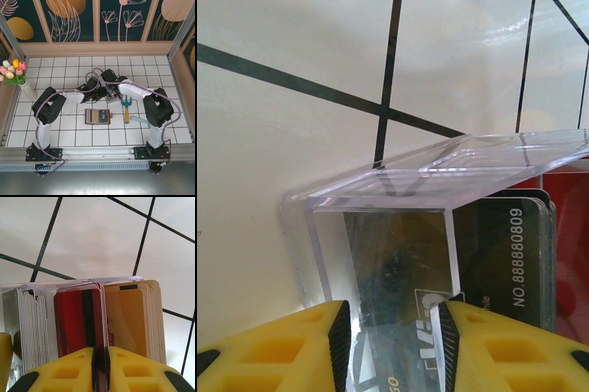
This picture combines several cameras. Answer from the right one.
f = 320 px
From the lens, point (378, 29) is about 10.9 cm away.
The photo places the dark numbered card at (514, 253) at a depth of 8.0 cm.
The depth of point (581, 178) is 10.0 cm.
The dark numbered card at (514, 253) lies at a distance from point (232, 259) of about 7.3 cm.
Of point (254, 257) and point (197, 354), the camera is farther from point (254, 257).
